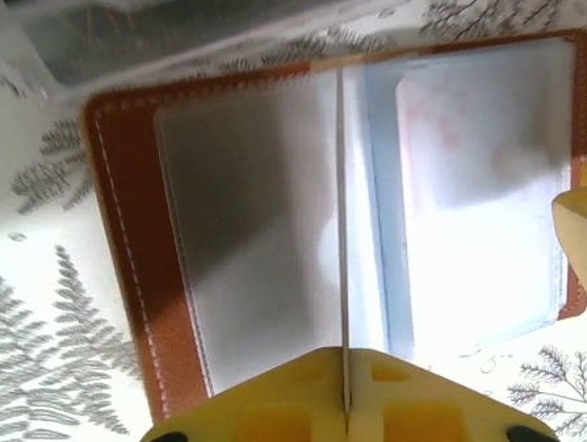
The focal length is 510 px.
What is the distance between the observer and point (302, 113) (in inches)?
4.95

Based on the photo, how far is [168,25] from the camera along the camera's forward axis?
0.426ft

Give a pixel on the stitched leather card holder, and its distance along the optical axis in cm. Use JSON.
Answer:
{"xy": [129, 250], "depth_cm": 10.8}

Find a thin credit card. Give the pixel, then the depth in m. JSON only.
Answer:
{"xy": [343, 212], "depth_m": 0.142}

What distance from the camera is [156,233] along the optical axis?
11.0 centimetres

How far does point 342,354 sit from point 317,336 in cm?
6.0

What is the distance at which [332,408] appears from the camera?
0.070 metres

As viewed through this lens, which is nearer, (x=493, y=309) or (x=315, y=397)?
(x=315, y=397)

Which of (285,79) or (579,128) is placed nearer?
(285,79)

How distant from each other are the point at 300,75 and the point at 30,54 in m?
0.065

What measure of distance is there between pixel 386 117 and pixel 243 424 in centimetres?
9.1

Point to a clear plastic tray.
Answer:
(240,0)

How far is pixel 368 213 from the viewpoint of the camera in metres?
0.143

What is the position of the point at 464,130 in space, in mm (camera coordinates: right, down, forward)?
(49, -26, 142)

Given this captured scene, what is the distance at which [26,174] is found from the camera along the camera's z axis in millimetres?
134

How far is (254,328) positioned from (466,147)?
0.255 feet

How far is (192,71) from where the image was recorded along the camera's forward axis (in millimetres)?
136

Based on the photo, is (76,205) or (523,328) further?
(523,328)

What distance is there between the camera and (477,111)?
0.142 meters

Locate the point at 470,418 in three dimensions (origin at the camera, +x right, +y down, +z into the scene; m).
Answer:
(0.023, 0.025, 0.065)
